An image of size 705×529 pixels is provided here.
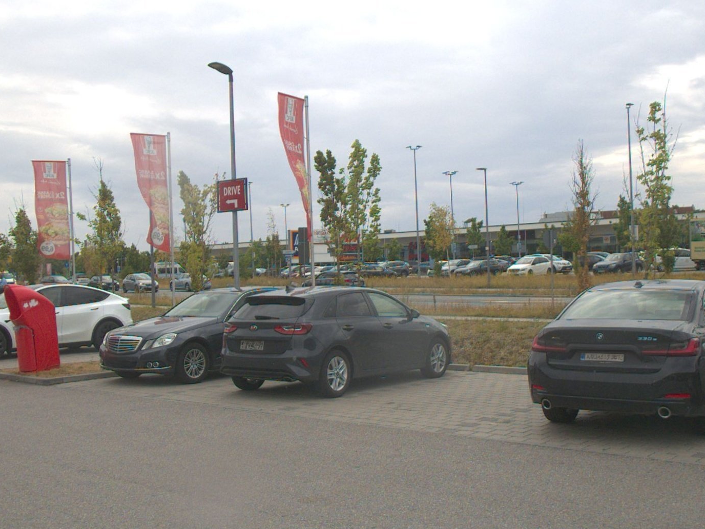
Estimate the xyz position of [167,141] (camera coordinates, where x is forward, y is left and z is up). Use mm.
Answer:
(29164, 6570, 4155)

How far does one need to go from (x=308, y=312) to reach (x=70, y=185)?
26.3 meters

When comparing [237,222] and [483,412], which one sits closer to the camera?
[483,412]

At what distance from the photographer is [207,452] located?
771cm

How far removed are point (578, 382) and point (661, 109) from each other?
35.5 ft

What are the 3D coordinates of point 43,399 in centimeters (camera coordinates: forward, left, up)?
(1174, 443, -184)

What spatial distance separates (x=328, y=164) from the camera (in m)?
33.4

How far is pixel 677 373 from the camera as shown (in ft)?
24.3

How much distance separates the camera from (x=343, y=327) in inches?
447

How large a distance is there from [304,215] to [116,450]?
15053 millimetres

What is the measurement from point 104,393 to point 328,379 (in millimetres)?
3625

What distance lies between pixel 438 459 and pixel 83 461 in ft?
10.3

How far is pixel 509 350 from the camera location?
2116cm

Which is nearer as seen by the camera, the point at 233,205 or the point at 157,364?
the point at 157,364

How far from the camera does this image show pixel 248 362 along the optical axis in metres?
11.2

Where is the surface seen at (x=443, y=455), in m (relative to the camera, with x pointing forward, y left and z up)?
(7.39, -0.81, -1.62)

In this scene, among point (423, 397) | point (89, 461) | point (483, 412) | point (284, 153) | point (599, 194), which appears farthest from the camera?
point (599, 194)

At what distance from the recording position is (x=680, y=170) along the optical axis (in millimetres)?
16976

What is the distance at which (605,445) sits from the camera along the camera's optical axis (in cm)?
775

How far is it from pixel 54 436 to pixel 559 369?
5238 millimetres

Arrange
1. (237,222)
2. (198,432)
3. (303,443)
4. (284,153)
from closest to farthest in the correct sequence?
(303,443), (198,432), (237,222), (284,153)

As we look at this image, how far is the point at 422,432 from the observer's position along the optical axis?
8.43 m

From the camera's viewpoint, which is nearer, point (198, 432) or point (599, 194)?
point (198, 432)
